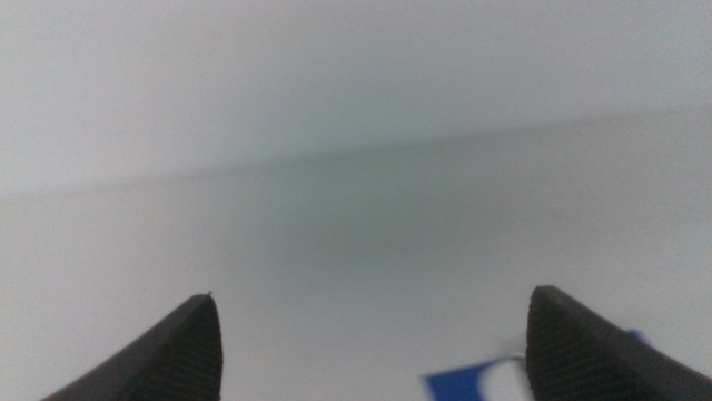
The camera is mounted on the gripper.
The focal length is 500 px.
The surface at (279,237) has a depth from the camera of 512 mm.
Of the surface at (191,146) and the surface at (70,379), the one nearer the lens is the surface at (70,379).
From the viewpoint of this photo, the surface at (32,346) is 395 mm away.
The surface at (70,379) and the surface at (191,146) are 298 mm apart.
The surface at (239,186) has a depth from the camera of 560 mm.
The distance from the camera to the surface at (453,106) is 627 mm.
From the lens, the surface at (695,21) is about 603 mm away.
